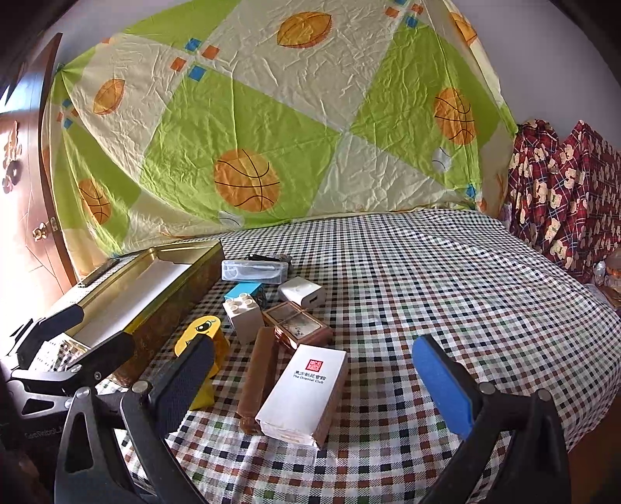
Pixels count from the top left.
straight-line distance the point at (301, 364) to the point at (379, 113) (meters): 0.532
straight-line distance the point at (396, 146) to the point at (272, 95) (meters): 0.306
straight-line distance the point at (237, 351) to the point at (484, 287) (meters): 0.306
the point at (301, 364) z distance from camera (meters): 0.167
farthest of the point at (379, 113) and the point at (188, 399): point at (379, 113)
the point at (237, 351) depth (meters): 0.221
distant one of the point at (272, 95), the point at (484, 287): point at (272, 95)
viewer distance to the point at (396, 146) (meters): 0.482
